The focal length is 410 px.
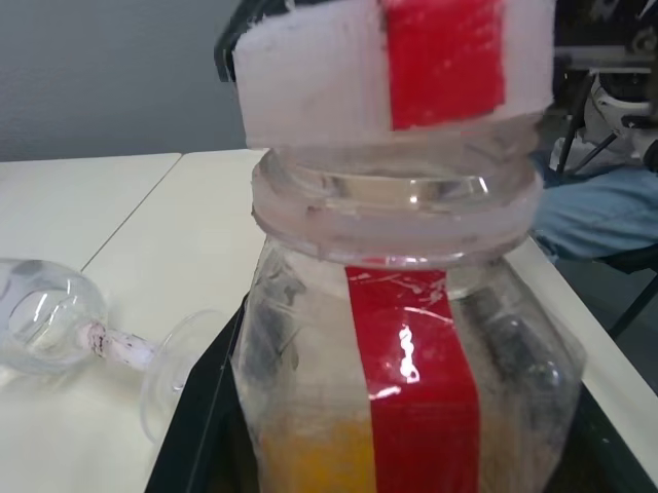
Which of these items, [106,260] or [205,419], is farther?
[106,260]

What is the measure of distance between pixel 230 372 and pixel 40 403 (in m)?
0.24

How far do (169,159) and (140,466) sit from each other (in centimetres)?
47.6

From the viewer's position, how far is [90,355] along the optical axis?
260 mm

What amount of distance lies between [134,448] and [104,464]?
0.049 feet

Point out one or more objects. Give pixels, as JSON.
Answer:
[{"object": "wine glass", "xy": [63, 328]}]

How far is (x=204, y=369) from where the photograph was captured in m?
0.07

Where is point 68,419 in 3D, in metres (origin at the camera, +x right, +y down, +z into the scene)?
(-0.148, 0.096, 0.227)

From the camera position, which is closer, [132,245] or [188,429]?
[188,429]

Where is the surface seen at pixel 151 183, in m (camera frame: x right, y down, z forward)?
(-0.230, -0.085, 0.519)

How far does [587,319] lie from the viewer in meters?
0.28

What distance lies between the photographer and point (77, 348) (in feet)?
0.83

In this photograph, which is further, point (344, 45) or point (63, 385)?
point (63, 385)

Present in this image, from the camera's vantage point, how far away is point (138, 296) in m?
0.32

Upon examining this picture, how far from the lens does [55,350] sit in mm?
250

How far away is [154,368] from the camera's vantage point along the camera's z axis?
0.810ft

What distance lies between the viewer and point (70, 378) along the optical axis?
24.8cm

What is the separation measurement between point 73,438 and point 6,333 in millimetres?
77
